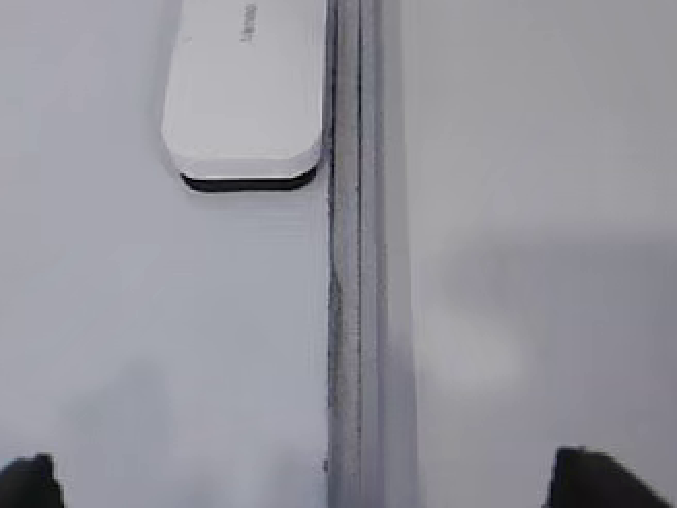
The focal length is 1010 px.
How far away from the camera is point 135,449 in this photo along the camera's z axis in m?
0.328

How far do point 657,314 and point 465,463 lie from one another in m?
0.091

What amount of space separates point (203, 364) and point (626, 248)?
16.1 cm

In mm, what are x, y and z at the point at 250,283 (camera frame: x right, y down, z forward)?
(-32, 11, 367)

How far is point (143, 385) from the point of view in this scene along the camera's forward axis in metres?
0.343

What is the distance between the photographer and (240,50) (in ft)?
1.334

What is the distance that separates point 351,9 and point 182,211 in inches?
5.38

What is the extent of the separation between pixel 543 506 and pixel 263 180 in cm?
16.1

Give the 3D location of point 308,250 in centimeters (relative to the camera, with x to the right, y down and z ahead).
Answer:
(-1.1, -0.1, 37.5)

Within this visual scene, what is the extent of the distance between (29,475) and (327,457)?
0.221 m

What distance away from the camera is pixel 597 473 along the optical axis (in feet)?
0.357

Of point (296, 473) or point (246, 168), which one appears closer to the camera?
point (296, 473)

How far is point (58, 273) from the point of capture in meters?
0.374

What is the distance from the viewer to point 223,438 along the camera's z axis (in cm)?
32.9

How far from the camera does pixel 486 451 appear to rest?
328 mm

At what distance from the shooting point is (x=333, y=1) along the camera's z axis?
449 millimetres

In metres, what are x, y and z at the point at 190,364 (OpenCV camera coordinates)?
(-0.051, 0.038, 0.347)

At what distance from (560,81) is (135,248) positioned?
19.2 centimetres

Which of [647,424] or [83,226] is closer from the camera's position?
[647,424]

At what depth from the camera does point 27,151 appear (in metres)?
0.415

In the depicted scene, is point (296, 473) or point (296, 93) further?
point (296, 93)
